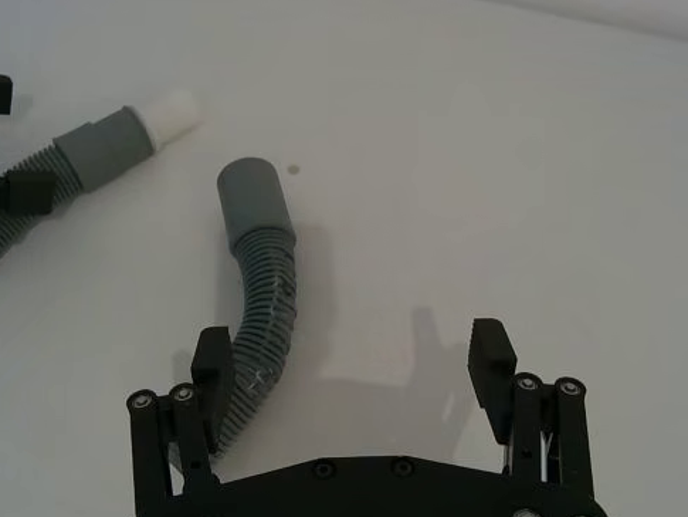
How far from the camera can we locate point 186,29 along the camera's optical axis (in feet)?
0.910

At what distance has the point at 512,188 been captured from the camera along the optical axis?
23.1cm

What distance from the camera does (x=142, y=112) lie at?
24.3 centimetres

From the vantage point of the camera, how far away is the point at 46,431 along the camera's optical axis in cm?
19.7

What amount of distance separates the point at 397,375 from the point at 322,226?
67 mm

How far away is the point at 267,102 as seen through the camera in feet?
0.834

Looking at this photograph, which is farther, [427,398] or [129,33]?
[129,33]

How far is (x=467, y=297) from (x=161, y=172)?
139 mm

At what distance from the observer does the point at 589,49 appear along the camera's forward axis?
259mm

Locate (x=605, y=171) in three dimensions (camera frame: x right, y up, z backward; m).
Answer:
(0.107, 0.036, -0.233)

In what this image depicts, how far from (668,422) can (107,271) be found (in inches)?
8.51

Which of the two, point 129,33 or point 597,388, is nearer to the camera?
point 597,388

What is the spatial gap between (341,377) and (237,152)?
0.354 ft

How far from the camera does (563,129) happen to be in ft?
0.793

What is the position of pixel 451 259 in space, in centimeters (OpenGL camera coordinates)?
(4.2, 0.0, -22.0)

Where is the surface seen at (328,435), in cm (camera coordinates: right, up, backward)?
(-0.6, -6.3, -19.6)

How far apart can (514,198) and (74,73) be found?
0.699 ft

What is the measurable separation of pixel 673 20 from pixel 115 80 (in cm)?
27.8

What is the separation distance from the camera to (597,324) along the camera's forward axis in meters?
0.208

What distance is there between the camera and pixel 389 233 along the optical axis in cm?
22.5
